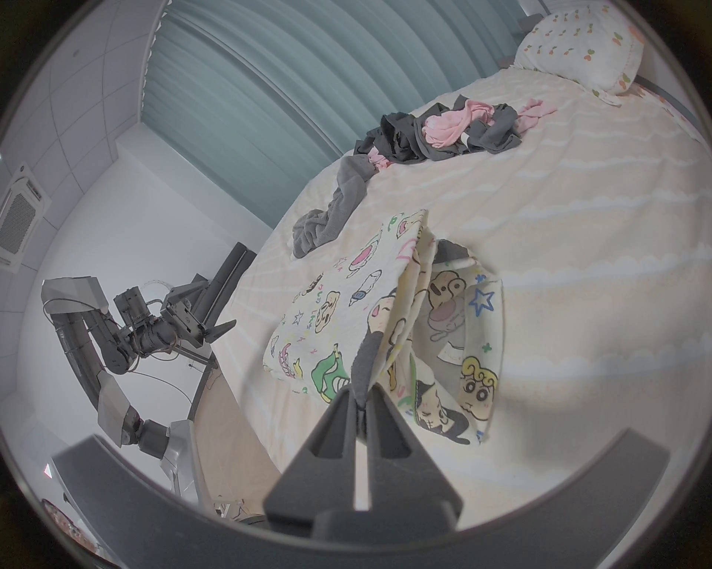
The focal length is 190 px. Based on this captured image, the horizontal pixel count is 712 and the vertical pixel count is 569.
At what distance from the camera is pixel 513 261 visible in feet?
0.48

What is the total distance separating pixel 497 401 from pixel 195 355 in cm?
290.8

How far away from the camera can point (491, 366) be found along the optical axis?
11.9cm

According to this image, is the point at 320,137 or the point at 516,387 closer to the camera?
the point at 516,387

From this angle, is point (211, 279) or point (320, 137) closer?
point (320, 137)

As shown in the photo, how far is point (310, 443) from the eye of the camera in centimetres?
5.1

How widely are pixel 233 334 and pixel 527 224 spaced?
0.80 m

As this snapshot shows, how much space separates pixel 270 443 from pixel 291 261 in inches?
18.14

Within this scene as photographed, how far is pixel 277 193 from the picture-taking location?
6.396 feet

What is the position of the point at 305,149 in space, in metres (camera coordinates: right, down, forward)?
(-0.439, -1.175, 1.431)

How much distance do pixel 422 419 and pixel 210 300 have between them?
2.57 metres

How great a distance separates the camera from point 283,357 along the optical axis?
0.597 feet

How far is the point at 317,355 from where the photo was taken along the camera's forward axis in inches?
5.79

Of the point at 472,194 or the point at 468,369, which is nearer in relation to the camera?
the point at 468,369

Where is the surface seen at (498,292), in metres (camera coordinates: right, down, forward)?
(0.125, 0.007, 0.145)

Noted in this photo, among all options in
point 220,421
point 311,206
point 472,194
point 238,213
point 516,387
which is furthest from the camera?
point 238,213

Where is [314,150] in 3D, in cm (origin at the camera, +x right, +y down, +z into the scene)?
(-35.6, -114.8, 142.3)

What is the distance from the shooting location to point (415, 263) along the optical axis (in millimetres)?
111

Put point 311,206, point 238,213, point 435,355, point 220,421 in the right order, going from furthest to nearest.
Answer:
point 238,213
point 220,421
point 311,206
point 435,355

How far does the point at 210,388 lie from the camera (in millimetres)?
1942

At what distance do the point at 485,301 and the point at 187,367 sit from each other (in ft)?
10.00

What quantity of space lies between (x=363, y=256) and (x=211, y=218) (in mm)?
2685

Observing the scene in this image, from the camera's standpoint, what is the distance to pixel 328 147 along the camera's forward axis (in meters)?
1.37
